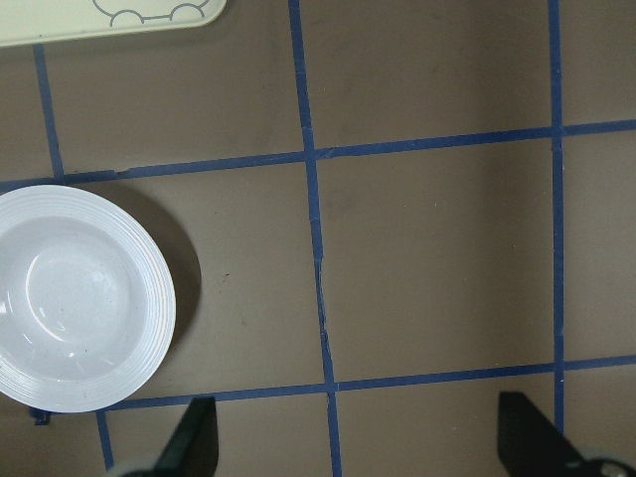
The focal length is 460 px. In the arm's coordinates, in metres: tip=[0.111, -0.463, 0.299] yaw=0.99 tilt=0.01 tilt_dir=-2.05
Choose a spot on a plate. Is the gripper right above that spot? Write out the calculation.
Plate: at (86, 290)
Going straight down, the gripper lands at: (337, 267)
Error right in the image ≈ -0.252 m
Error up in the image ≈ -0.019 m
Image right, in the arm's axes = (cos(yaw), sin(yaw)) = (cos(0.99), sin(0.99)) = (0.549, 0.836)
Image up, in the arm's axes = (-sin(yaw), cos(yaw)) = (-0.836, 0.549)
Move = error right × image right + error up × image up = -0.252 × (0.549, 0.836) + (-0.019) × (-0.836, 0.549) = (-0.122, -0.221) m
Goal = tip + move = (0.111, -0.463) + (-0.122, -0.221) = (-0.011, -0.684) m
Distance to move = √((-0.122)² + (-0.221)²) = 0.252 m
Lined up (within 0.02 m)? 0.252 ≥ 0.02, so no
